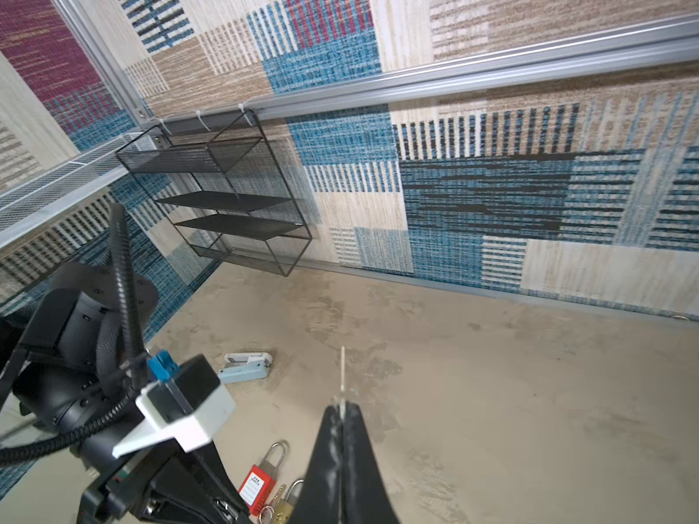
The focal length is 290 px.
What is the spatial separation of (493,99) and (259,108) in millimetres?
371

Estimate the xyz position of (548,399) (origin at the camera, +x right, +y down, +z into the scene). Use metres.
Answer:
(0.283, 0.183, 0.430)

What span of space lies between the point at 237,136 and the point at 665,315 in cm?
79.6

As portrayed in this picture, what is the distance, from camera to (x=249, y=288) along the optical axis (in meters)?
0.78

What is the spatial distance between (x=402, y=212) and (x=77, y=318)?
1.653 feet

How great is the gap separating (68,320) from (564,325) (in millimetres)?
632

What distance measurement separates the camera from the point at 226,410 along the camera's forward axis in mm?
200

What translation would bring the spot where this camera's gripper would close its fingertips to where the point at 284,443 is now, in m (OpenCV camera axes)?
(-0.103, 0.226, 0.384)

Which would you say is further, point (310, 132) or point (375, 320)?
point (375, 320)

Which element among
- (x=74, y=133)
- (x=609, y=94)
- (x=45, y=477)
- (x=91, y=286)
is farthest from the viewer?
(x=74, y=133)

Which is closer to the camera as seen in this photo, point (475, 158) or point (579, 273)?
point (475, 158)

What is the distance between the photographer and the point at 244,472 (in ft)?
1.52

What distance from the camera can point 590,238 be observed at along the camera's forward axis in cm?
46.6

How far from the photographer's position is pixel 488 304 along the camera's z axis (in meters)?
0.56

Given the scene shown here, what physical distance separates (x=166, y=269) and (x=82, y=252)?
19.6 cm

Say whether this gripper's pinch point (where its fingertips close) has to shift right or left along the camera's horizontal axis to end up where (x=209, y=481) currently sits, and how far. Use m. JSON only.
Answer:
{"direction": "left", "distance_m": 0.110}

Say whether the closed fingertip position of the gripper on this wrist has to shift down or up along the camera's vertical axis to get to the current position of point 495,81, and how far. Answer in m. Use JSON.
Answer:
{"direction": "up", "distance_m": 0.243}

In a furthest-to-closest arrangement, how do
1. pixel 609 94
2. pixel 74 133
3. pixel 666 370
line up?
pixel 74 133 → pixel 666 370 → pixel 609 94

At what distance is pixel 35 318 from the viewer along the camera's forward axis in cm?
20.3

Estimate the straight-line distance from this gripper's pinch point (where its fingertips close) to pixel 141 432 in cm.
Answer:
19.0

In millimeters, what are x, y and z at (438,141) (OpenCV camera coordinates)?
(141, -180, 470)

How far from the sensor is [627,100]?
0.35 m

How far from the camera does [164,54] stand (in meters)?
0.58

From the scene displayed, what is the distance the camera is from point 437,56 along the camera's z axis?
0.39 metres

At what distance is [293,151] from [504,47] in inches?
15.57

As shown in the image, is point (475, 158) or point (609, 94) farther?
point (475, 158)

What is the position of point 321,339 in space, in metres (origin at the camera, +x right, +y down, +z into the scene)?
(-0.059, 0.147, 0.604)
